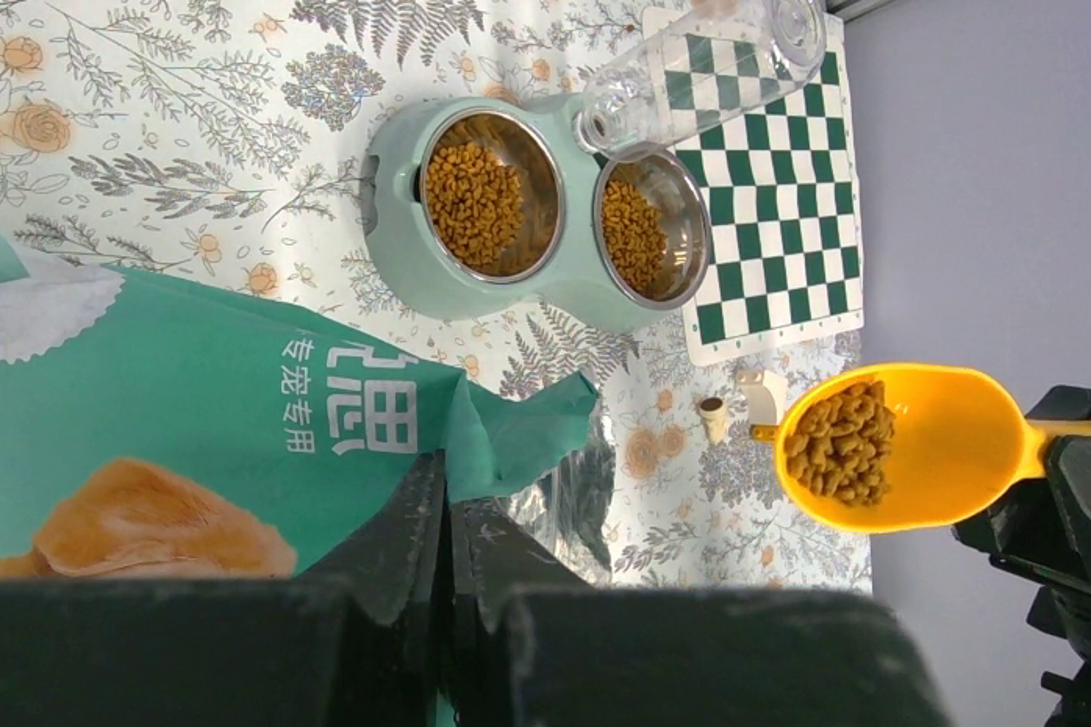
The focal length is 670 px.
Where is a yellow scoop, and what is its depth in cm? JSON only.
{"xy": [966, 446], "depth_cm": 25.5}
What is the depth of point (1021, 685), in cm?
71.3
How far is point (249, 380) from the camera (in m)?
0.16
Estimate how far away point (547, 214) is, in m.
0.50
